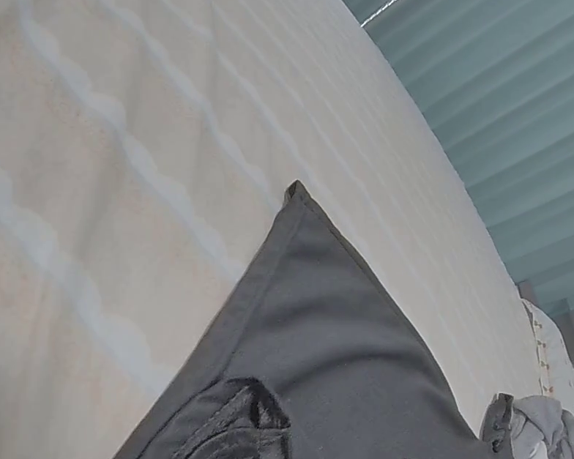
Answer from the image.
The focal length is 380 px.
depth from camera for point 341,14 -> 92.1 cm
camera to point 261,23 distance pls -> 42.1 cm
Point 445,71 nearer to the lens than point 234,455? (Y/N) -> N
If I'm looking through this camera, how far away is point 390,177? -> 51.9 cm
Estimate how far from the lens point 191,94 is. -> 24.5 cm
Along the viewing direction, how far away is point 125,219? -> 16.2 cm
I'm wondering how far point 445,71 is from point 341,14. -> 66.2 cm
